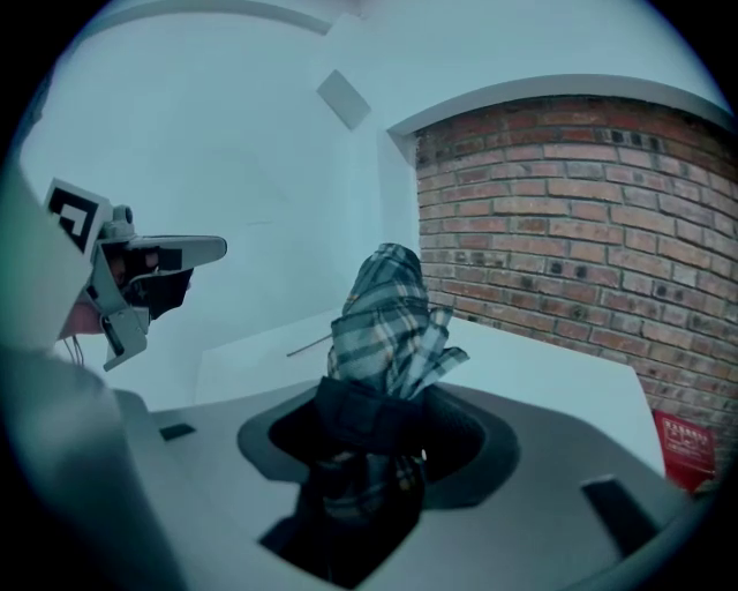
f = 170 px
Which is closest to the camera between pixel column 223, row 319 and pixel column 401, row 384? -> pixel column 401, row 384
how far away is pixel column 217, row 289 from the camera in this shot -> 40.5 centimeters
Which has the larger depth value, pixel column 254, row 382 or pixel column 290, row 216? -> pixel column 290, row 216
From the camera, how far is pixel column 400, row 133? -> 54.0 centimeters
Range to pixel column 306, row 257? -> 57.8 centimeters
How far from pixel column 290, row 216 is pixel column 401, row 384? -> 60.5 centimeters
